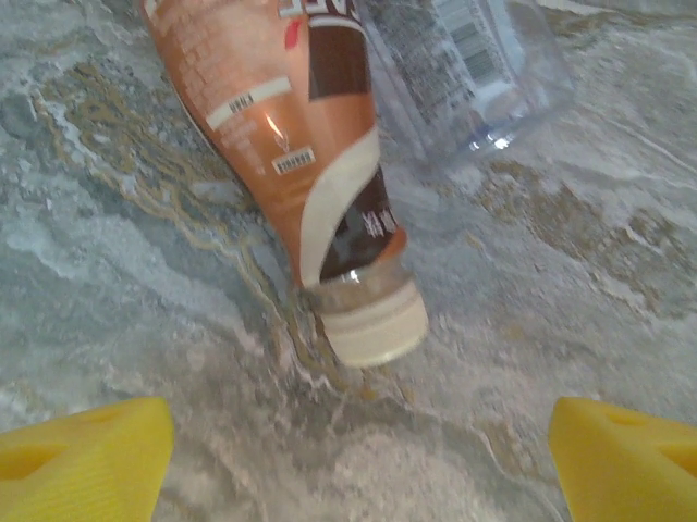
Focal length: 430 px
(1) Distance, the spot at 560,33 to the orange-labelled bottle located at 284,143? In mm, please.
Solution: 152mm
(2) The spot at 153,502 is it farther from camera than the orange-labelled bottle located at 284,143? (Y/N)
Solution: N
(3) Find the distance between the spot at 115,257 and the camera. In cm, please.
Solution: 13.9cm.
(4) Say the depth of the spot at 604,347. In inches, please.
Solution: I'd say 6.9in.
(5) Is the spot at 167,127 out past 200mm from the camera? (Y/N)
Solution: N
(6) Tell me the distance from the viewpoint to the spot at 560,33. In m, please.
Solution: Approximately 0.187m.
